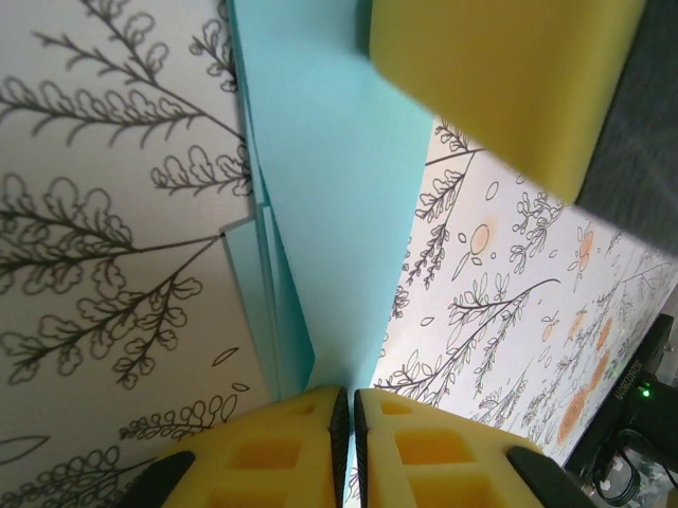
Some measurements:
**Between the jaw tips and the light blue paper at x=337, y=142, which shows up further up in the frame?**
The light blue paper at x=337, y=142.

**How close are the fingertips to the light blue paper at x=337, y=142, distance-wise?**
About 58 millimeters.

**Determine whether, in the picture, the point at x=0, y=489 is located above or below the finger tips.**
Below.

